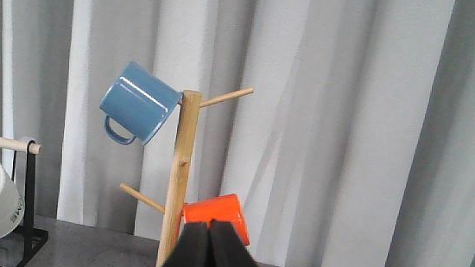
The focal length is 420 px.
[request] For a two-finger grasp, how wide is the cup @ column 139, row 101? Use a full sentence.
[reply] The span of the cup @ column 139, row 101 from edge to edge is 6.7 cm.
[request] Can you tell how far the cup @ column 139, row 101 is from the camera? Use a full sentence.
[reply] The camera depth at the cup @ column 139, row 101 is 44.5 cm.
